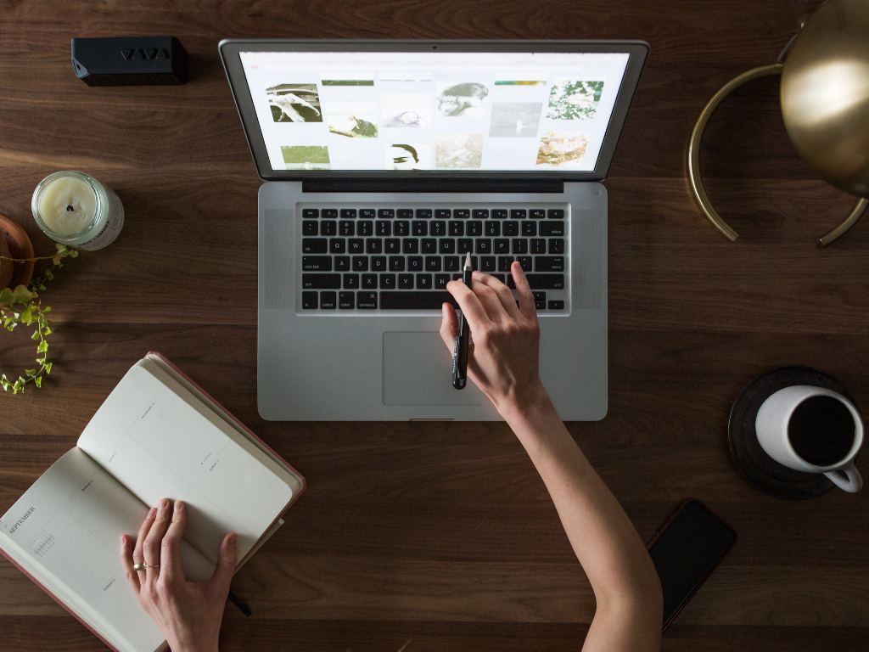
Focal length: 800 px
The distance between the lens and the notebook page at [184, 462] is 78.2 cm.
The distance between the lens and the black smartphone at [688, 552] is 81.7 cm.
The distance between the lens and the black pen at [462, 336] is 76.8 cm.
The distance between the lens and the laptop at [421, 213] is 82.7 cm.
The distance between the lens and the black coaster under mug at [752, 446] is 82.4 cm.
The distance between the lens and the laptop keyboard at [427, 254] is 82.6 cm.
